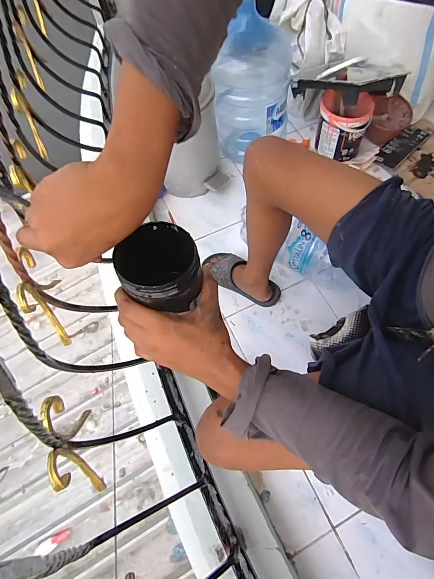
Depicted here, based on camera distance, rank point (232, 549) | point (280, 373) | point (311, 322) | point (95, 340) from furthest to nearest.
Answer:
point (95, 340) > point (311, 322) > point (232, 549) > point (280, 373)

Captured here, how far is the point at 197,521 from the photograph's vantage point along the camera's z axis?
634 mm

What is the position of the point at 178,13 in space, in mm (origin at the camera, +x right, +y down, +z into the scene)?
(-23, -197, 252)

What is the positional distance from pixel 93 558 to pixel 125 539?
6.38 inches

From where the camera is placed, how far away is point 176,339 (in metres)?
0.360

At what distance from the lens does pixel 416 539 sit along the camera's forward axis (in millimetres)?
252

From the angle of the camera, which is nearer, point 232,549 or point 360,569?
point 232,549

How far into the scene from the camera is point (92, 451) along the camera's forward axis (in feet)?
5.986

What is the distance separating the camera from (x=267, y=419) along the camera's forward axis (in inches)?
13.06

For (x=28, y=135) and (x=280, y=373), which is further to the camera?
(x=28, y=135)

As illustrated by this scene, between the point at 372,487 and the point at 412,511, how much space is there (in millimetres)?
38

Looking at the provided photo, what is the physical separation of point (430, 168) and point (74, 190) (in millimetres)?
1311

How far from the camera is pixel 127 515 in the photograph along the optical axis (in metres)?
1.555

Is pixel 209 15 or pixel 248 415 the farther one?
pixel 248 415

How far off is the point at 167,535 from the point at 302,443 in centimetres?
169.3

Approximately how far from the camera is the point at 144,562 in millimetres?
1540

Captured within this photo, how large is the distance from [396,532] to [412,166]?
4.165 ft

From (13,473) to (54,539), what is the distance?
1.481ft

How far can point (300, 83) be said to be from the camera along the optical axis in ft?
3.522

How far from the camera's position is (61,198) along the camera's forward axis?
290 millimetres

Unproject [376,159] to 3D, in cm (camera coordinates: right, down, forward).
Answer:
(61.4, -48.5, 116.4)

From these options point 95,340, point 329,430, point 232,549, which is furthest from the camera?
point 95,340

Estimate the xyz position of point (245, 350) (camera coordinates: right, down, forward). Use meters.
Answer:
(0.094, 0.178, 0.909)
